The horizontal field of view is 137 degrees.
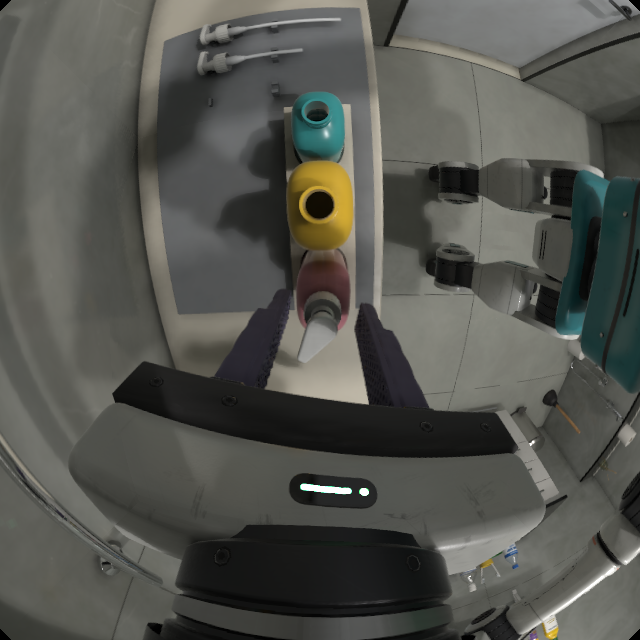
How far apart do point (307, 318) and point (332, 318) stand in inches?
1.19

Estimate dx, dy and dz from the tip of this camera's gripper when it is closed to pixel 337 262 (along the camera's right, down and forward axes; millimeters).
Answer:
(12, -41, 15)

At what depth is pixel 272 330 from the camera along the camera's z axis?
13.7cm

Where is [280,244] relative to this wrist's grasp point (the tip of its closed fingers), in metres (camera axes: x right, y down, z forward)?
(-0.053, -0.088, 0.120)

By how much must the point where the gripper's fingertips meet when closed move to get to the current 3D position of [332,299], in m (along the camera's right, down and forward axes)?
(0.006, -0.007, -0.013)

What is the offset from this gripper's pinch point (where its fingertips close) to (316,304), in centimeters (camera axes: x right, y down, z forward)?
(-0.6, -0.4, -1.4)

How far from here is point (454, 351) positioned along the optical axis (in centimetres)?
130.5

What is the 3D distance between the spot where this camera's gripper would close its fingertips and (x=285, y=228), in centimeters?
16.1

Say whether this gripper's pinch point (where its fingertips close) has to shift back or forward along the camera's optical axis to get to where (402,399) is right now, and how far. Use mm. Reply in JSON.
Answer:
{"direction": "back", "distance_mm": 108}

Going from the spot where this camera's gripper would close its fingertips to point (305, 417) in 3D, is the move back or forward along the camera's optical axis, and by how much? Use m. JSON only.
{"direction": "back", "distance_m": 0.138}

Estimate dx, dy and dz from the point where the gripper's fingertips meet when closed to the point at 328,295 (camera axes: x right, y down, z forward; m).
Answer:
(0.003, -0.011, -0.009)

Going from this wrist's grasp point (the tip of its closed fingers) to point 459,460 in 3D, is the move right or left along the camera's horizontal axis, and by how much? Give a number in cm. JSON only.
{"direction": "right", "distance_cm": 3.5}

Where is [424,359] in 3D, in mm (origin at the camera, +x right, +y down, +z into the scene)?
(549, 208, 1327)

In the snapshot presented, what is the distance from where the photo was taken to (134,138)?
263 mm

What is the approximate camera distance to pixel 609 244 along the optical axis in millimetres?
181

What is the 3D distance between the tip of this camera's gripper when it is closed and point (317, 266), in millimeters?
37

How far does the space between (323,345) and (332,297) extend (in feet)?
0.130

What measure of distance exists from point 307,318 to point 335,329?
32 millimetres

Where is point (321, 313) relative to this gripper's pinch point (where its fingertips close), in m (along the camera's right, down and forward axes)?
(-0.002, 0.003, -0.033)

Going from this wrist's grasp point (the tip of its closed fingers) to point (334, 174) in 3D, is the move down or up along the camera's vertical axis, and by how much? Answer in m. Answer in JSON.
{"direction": "up", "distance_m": 0.088}
